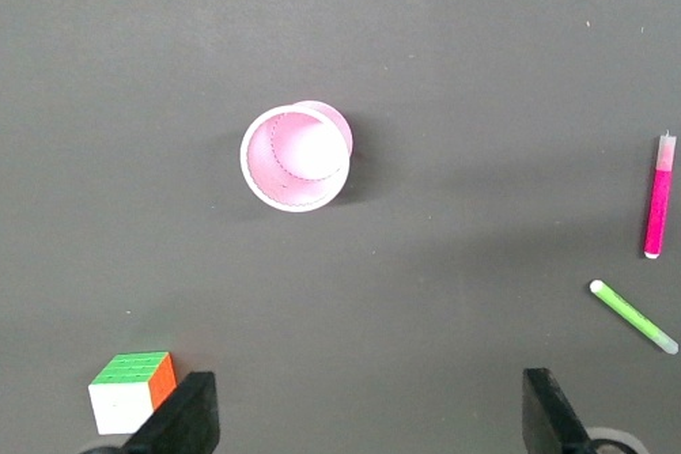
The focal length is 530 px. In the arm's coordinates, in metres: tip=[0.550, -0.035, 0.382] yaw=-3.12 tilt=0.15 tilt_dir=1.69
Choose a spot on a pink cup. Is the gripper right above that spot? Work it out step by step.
Pink cup: pixel (297, 148)
Where the gripper would land: (389, 175)
Offset right in the image ≈ -0.092 m
Offset up in the image ≈ 0.031 m
Image right, in the arm's axes = (cos(yaw), sin(yaw)) = (cos(-3.12), sin(-3.12)) = (-1.000, -0.022)
Image up, in the arm's axes = (-sin(yaw), cos(yaw)) = (0.022, -1.000)
Move = offset right · image right + offset up · image up = -0.092 · (-1.000, -0.022) + 0.031 · (0.022, -1.000) = (0.093, -0.029) m
New position = tip + move = (0.550, -0.035) + (0.093, -0.029) = (0.643, -0.064) m
Distance to move = √(0.093² + (-0.029)²) = 0.097 m
Lined up (within 0.02 m)? 0.097 ≥ 0.02, so no
